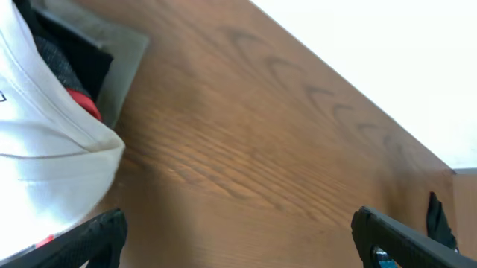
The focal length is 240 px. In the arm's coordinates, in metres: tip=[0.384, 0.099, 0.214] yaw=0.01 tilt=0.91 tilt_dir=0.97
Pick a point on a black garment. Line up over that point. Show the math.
Black garment: at (75, 62)
Where the gripper would land: (120, 203)
Error right in the picture ≈ -0.064 m
Error up in the picture ≈ 0.123 m
Picture right, in the arm's axes = (cos(yaw), sin(yaw)) = (cos(0.01), sin(0.01)) = (1.000, 0.010)
Picture up, in the arm's axes = (-sin(yaw), cos(yaw)) = (-0.010, 1.000)
Move = error right · picture right + error up · picture up = -0.064 · (1.000, 0.010) + 0.123 · (-0.010, 1.000) = (-0.065, 0.122) m
New position = tip + move = (0.384, 0.099) + (-0.065, 0.122) = (0.319, 0.221) m
Length of the move = √((-0.065)² + 0.122²) = 0.138 m
Lined up before moving (within 0.02 m)? 0.138 ≥ 0.02, so no
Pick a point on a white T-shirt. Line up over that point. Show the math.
White T-shirt: at (45, 159)
Where the gripper would land: (120, 203)
Error right in the picture ≈ -0.070 m
Error up in the picture ≈ 0.032 m
Picture right, in the arm's axes = (cos(yaw), sin(yaw)) = (cos(0.01), sin(0.01)) = (1.000, 0.010)
Picture up, in the arm's axes = (-sin(yaw), cos(yaw)) = (-0.010, 1.000)
Move = error right · picture right + error up · picture up = -0.070 · (1.000, 0.010) + 0.032 · (-0.010, 1.000) = (-0.070, 0.031) m
New position = tip + move = (0.384, 0.099) + (-0.070, 0.031) = (0.314, 0.130) m
Length of the move = √((-0.070)² + 0.031²) = 0.077 m
Lined up before moving (within 0.02 m)? 0.077 ≥ 0.02, so no
